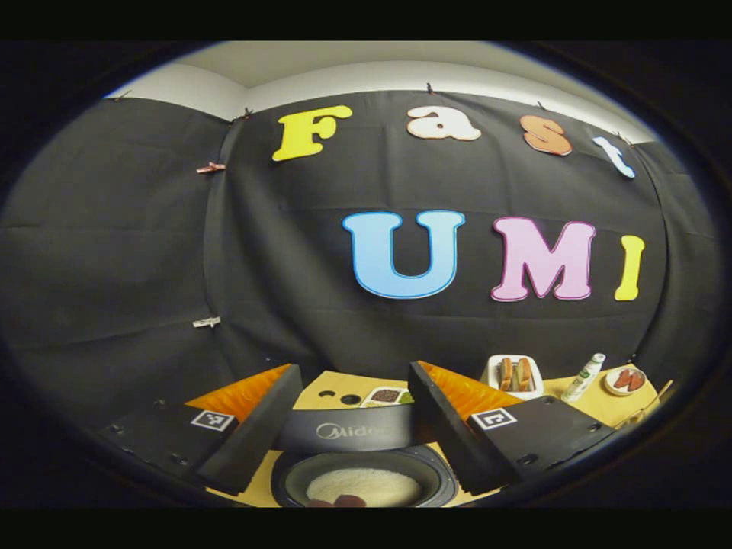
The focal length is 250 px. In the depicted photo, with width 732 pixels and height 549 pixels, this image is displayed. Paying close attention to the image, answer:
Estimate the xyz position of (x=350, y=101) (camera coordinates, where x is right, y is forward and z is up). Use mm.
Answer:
(-43, 609, 649)

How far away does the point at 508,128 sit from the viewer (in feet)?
1.71

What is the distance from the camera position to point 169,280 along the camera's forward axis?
2.017ft

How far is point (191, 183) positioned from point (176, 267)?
0.34 metres

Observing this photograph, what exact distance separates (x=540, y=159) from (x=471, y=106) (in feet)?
0.94

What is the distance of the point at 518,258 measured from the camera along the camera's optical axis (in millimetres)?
588

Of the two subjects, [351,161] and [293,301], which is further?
[293,301]

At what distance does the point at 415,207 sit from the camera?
2.074 feet

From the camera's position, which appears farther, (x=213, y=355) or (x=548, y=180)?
(x=213, y=355)

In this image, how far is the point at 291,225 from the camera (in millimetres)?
713

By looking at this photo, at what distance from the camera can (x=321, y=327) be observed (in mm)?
745

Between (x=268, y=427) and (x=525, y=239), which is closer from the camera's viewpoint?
(x=268, y=427)

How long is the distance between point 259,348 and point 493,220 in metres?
0.93

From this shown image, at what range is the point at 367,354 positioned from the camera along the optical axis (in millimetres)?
729

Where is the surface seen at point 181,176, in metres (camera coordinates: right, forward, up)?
(-0.634, 0.594, 0.391)

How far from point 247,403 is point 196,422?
0.03 meters

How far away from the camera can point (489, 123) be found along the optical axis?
53.4cm

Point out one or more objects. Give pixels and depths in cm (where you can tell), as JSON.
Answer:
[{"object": "plate", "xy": [625, 380]}, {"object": "small bottle", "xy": [582, 377]}, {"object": "small divided dish", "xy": [387, 396], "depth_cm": 71.6}, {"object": "rice cooker", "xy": [365, 457]}, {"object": "white toaster", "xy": [512, 374], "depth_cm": 44.2}, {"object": "table", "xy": [330, 384], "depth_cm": 76.6}]
